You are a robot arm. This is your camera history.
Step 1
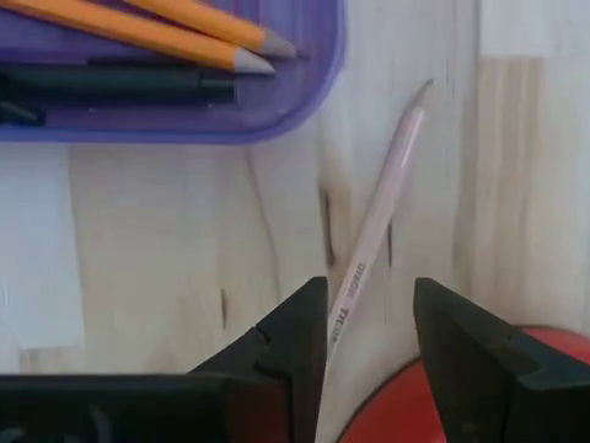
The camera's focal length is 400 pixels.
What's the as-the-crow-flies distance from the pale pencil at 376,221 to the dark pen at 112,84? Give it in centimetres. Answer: 8.9
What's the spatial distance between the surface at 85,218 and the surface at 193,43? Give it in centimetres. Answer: 6.4
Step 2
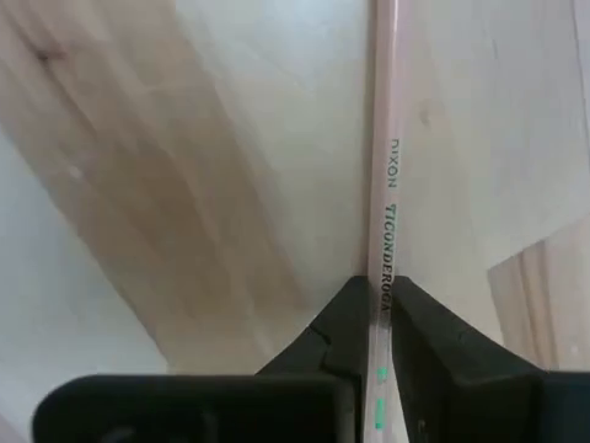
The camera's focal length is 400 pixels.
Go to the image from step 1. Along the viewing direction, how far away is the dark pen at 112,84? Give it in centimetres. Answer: 11.8
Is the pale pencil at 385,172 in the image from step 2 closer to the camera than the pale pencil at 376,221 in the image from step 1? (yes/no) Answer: yes
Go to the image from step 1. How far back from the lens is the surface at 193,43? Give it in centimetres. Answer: 11.8
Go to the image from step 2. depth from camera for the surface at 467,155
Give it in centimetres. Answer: 8.7
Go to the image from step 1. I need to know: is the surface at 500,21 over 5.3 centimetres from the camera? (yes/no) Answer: yes
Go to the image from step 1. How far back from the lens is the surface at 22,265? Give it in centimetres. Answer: 13.4
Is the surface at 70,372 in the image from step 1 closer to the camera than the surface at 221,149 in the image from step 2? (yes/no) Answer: no
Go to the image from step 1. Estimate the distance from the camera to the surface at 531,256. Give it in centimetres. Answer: 13.6
